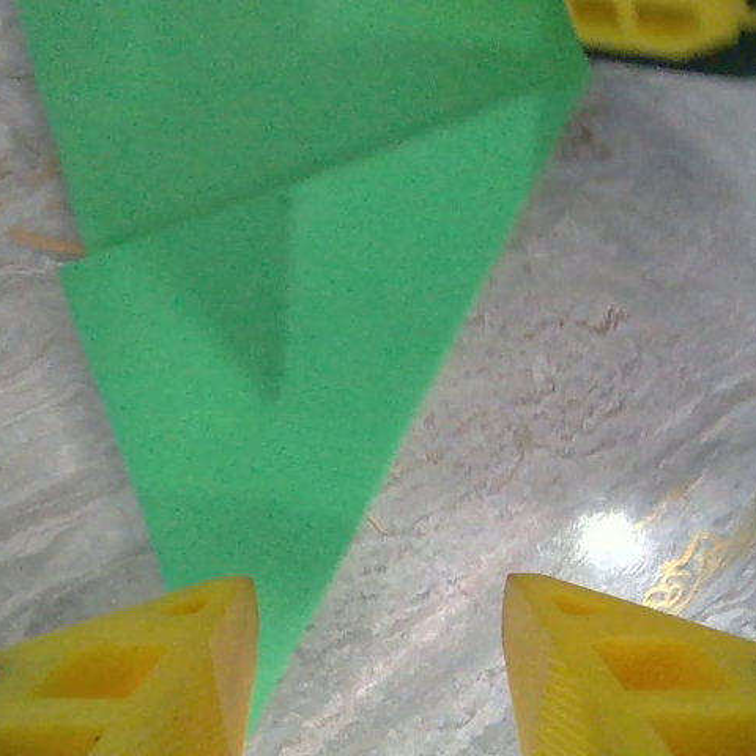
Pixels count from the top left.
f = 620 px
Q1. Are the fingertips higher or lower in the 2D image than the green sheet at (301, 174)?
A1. lower

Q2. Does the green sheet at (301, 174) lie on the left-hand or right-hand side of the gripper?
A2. left

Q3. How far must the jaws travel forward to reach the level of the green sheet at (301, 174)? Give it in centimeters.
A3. 6 cm

